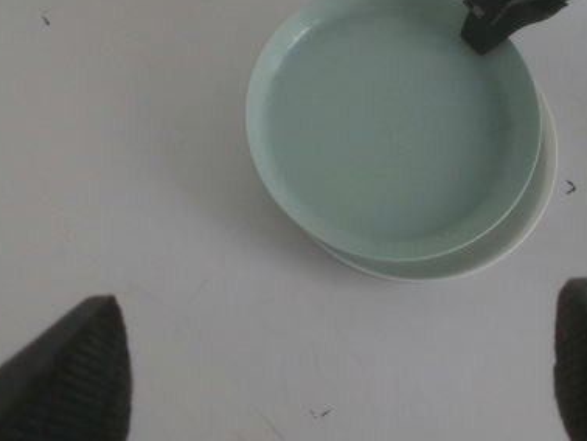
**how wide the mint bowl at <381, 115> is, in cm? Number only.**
19.6

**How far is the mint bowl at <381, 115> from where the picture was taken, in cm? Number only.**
43.8

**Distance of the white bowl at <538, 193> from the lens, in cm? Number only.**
43.4

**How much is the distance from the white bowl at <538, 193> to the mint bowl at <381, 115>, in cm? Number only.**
10.8

